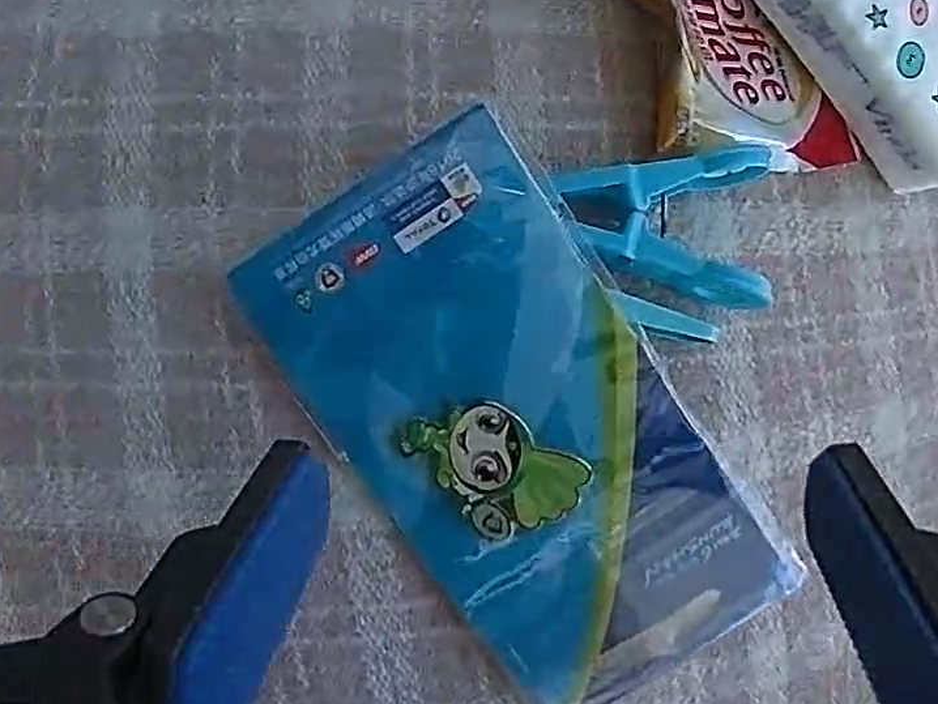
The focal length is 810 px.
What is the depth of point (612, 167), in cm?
15.2
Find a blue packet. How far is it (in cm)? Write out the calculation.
Location: (448, 338)
Endpoints: (387, 511), (641, 342)
Size in the image = √((641 − 387)² + (511 − 342)²) = 305 px
Physical size ≈ 5.4 cm
Distance = focal length × physical size / size in the image = 810 × 5.4 / 305 = 14.3 cm
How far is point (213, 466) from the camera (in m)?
0.132
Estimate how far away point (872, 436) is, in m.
0.173
